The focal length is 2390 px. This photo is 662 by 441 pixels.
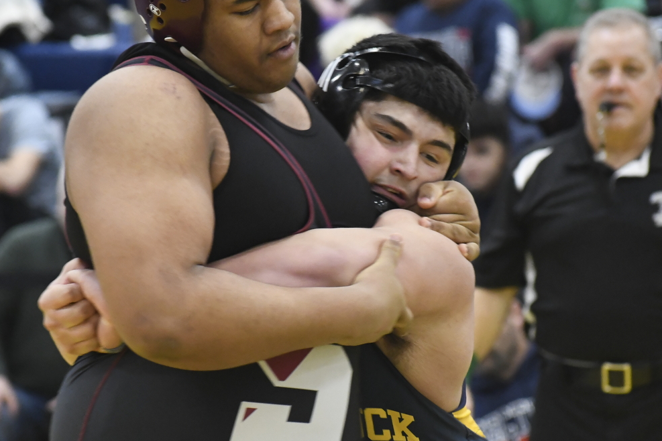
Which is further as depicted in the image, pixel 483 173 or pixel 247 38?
pixel 483 173

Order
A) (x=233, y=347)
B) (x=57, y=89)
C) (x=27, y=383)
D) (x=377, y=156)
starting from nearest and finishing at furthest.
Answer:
1. (x=233, y=347)
2. (x=377, y=156)
3. (x=27, y=383)
4. (x=57, y=89)

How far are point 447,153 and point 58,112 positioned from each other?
9.93 meters

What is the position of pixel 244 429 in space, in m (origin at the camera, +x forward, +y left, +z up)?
(3.70, 0.13, -0.32)

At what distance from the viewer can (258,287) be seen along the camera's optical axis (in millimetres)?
3510

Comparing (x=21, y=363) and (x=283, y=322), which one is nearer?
(x=283, y=322)

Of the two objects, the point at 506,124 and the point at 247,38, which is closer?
the point at 247,38

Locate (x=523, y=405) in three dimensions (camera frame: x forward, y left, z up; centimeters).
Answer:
(974, -79, -76)

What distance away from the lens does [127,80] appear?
3652mm

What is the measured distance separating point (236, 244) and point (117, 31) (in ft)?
43.6

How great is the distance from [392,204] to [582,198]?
3.48 meters

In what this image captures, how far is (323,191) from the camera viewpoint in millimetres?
3981

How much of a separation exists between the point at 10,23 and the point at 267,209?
40.1 ft

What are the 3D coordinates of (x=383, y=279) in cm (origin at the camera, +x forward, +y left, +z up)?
(370, -8, -9)

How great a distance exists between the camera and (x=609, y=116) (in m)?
7.87

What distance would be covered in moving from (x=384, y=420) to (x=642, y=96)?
3.78m

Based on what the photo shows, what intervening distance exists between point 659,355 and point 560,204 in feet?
2.07

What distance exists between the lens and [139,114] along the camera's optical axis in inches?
139

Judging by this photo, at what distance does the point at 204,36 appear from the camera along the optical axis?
3.86 metres

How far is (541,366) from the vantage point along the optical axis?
8.09m

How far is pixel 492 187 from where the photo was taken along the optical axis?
11307mm

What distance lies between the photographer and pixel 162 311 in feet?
11.1

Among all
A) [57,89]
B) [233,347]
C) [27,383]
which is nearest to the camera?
[233,347]
